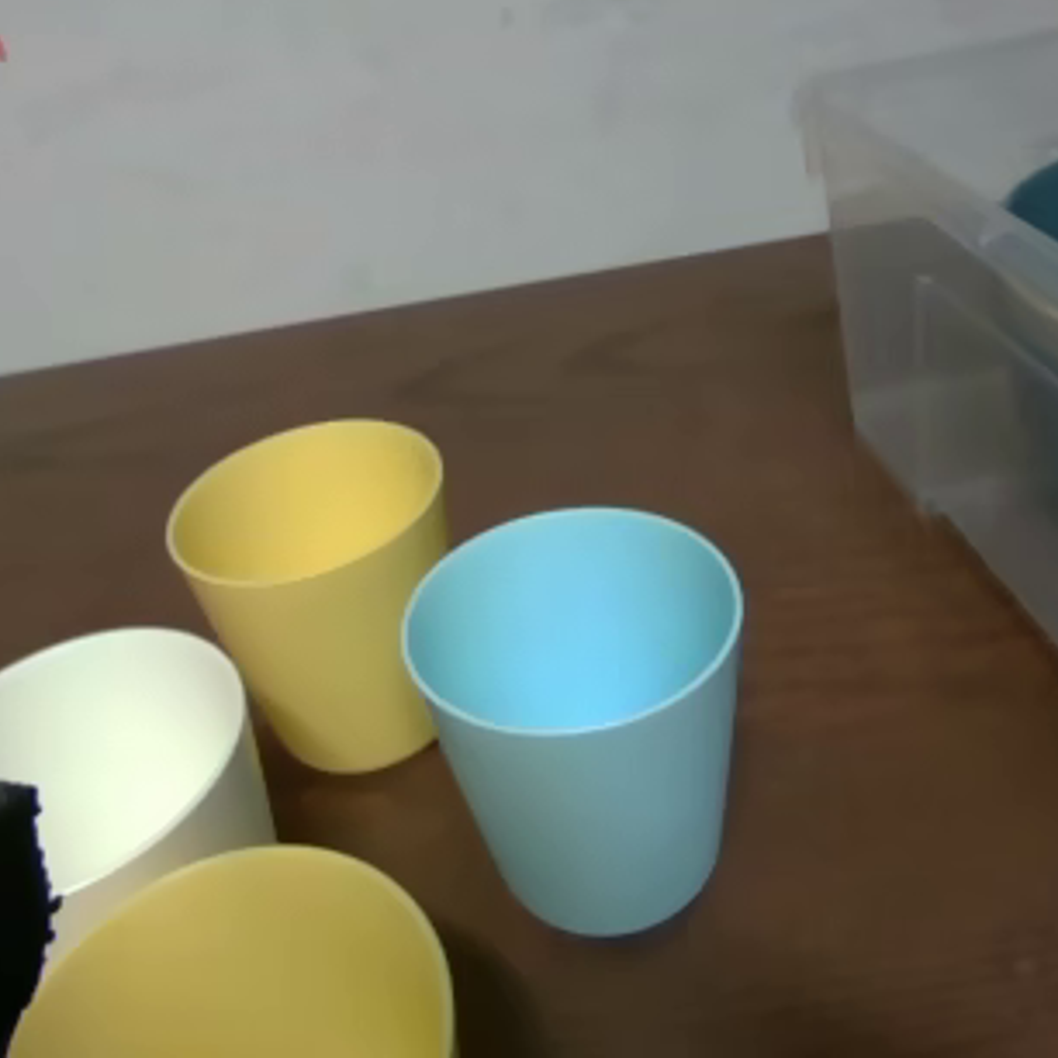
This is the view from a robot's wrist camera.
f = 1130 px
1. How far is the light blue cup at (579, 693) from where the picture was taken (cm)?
Around 30.3 centimeters.
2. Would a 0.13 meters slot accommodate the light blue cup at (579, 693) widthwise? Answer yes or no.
Yes.
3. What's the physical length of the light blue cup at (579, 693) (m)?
Around 0.101 meters.
